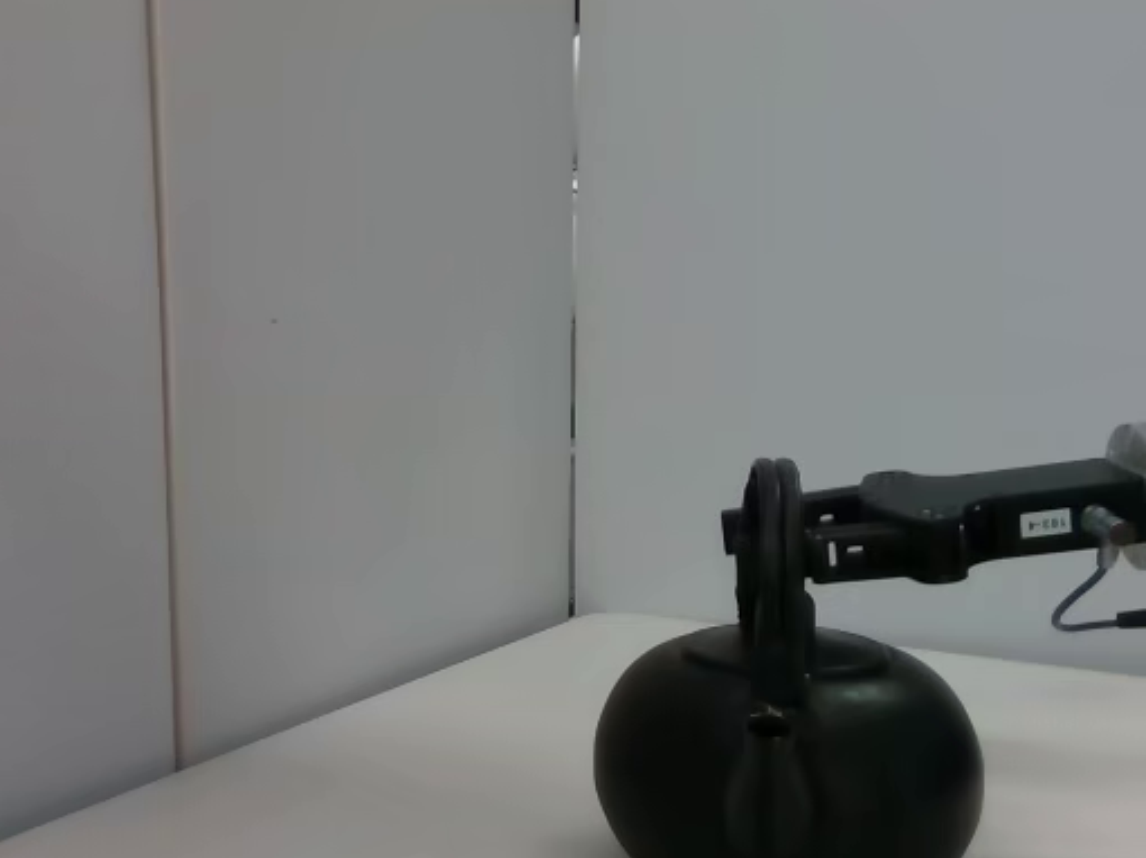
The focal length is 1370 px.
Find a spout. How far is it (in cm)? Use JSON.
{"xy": [769, 796], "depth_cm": 44.1}
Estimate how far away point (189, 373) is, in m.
0.651
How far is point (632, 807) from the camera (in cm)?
47.6
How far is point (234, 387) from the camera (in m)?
0.677
